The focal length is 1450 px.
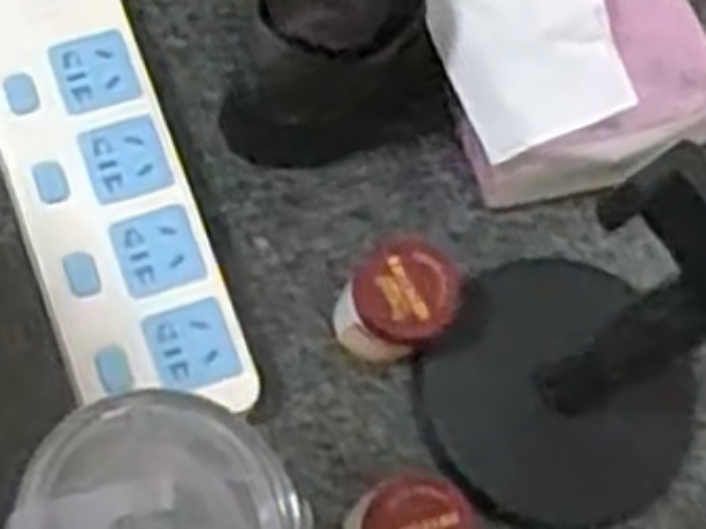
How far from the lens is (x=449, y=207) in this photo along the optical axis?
2.099 ft

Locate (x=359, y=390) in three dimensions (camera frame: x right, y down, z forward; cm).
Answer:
(0.1, 5.3, 62.1)

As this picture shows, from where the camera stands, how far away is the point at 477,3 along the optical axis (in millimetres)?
592

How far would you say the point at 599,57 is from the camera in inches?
22.62

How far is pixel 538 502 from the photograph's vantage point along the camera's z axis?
0.625m

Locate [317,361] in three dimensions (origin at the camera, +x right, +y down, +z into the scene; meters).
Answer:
(-0.016, 0.040, 0.618)

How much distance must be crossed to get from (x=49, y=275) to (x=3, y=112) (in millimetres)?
75

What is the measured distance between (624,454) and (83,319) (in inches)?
9.12

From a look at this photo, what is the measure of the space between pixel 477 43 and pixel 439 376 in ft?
0.459

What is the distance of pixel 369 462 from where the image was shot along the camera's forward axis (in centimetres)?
61.7

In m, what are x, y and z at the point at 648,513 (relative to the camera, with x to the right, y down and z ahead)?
(0.117, 0.101, 0.629)

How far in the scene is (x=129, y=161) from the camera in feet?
1.939

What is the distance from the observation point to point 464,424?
0.626m

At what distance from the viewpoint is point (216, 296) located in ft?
1.927

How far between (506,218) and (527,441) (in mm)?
95

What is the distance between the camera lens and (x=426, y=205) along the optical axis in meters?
0.641
